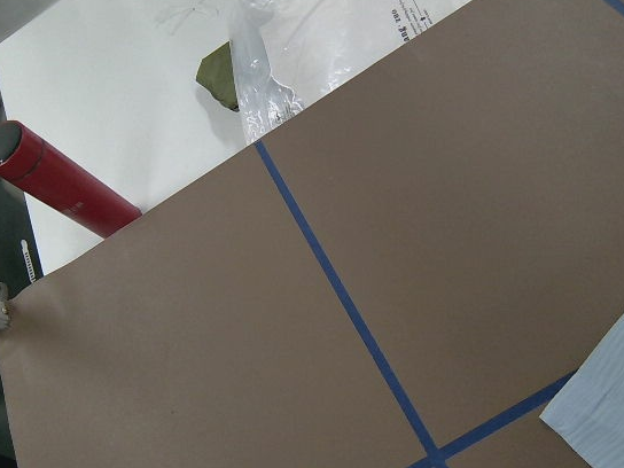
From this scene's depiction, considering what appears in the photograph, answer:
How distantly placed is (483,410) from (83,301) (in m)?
0.464

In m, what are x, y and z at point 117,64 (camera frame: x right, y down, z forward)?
(-0.343, -0.299, 0.955)

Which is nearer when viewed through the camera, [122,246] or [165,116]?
[122,246]

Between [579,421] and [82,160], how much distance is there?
2.612 ft

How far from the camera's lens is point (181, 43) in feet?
3.033

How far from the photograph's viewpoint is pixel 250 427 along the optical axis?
0.508 meters

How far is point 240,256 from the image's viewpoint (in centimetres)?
59.0

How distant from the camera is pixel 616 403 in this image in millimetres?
415

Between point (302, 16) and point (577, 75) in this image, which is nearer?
point (577, 75)

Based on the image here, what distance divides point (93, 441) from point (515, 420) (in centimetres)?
42.2

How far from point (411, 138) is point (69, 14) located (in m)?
0.835

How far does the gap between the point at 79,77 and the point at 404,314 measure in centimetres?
77.9

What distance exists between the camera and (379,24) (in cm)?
79.1

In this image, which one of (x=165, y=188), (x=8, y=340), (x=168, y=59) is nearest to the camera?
(x=8, y=340)

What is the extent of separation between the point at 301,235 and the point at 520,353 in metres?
0.247

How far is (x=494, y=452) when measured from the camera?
1.415 feet

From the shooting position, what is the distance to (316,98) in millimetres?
746

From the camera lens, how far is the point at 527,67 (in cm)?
56.7

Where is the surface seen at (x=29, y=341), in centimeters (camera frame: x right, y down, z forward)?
(-34.0, 12.9, 64.0)

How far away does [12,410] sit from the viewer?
60.8 cm

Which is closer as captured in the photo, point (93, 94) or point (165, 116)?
point (165, 116)

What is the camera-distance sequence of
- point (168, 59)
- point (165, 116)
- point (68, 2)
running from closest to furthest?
point (165, 116) < point (168, 59) < point (68, 2)

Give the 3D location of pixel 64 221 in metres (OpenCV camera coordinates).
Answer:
(-0.371, -0.018, 0.805)
